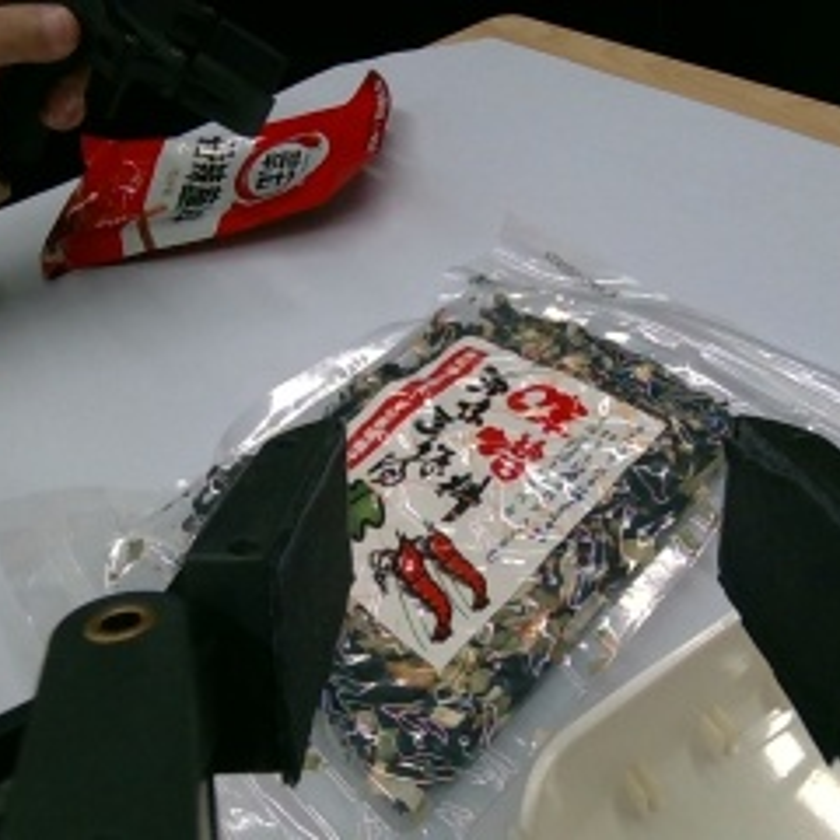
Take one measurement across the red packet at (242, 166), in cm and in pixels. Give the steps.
Actual span ≈ 20.4 cm
Edges: (65, 208), (382, 134)
Span in the image = √((382 − 65)² + (208 − 134)²) = 326 px
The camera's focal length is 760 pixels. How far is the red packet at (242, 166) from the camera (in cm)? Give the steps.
Depth = focal length × actual span ÷ span in the image = 760 × 20.4 ÷ 326 = 47.6 cm
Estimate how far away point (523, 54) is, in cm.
56.7
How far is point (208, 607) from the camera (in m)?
0.070
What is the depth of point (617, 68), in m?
0.554
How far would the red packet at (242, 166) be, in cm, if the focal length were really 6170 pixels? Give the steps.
Depth = focal length × actual span ÷ span in the image = 6170 × 20.4 ÷ 326 = 386.1 cm
